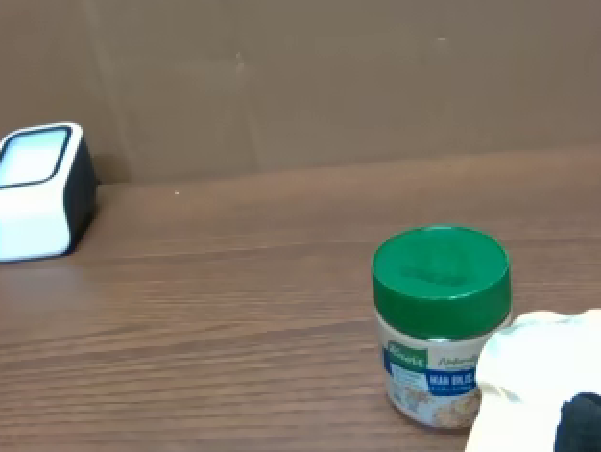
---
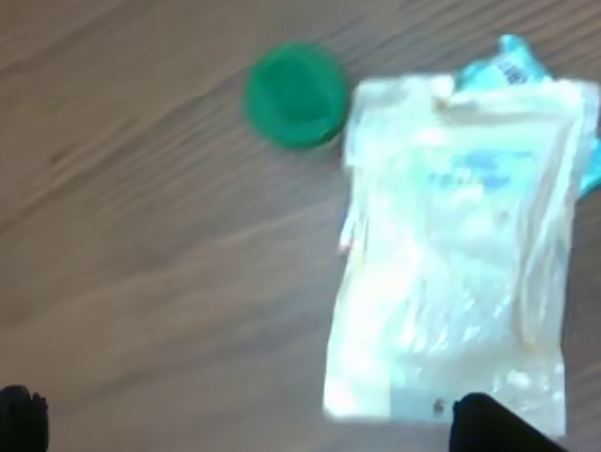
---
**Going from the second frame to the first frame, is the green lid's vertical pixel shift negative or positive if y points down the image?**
positive

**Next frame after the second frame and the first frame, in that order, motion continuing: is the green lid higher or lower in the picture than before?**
lower

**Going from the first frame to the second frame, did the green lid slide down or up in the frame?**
up

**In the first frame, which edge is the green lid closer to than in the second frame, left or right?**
right

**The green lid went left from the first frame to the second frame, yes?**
yes

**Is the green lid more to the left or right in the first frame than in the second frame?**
right

